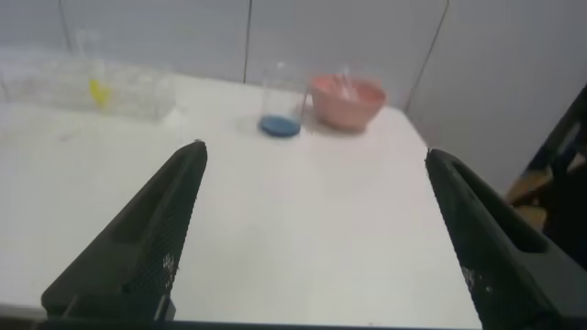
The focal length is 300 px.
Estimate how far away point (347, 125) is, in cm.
55.2
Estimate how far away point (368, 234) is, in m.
0.35
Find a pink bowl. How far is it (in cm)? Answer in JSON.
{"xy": [345, 114], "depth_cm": 53.0}
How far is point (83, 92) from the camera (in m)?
0.49
